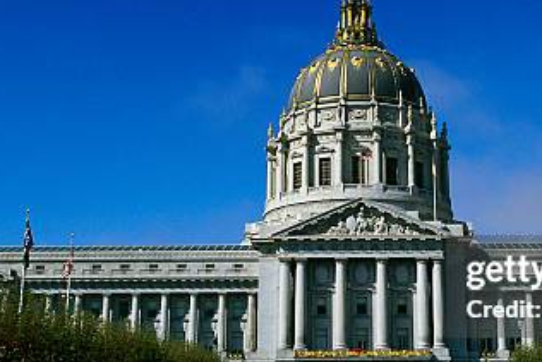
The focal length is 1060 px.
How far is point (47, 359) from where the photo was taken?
57.6 metres

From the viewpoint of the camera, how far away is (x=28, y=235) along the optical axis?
221ft

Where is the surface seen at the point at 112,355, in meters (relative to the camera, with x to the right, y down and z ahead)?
(-10.21, 11.31, 69.48)

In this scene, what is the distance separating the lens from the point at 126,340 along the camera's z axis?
2910 inches

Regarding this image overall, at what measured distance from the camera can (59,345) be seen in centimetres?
5925

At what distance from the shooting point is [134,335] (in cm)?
7918

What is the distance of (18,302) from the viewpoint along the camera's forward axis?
6256 cm

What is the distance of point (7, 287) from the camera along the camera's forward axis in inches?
2769

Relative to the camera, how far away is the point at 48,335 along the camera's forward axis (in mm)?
57662

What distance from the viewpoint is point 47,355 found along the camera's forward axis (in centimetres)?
5755
